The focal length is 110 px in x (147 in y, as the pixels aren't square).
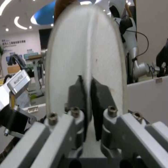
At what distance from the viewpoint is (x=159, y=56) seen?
1538mm

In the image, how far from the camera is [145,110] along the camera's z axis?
0.66 m

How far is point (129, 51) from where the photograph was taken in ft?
3.49

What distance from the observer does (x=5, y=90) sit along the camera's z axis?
21.9 centimetres

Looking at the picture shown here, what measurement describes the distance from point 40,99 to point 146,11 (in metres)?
2.34

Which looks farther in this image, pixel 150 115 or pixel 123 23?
pixel 123 23

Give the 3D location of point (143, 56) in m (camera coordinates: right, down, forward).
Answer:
(0.952, -0.327, 1.881)

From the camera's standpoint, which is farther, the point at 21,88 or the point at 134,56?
the point at 134,56

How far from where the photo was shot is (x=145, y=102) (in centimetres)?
64.8

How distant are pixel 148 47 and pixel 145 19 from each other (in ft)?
1.04

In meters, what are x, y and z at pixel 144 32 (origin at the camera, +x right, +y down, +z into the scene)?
(0.917, -0.598, 1.803)

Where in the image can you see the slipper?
[85,54]

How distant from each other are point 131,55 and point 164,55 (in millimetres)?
705

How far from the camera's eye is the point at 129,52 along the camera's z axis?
106.0 cm

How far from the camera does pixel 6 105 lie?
206mm

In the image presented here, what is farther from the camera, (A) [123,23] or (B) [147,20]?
(B) [147,20]

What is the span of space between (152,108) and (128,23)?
2.112ft

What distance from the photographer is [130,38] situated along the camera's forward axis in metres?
1.06
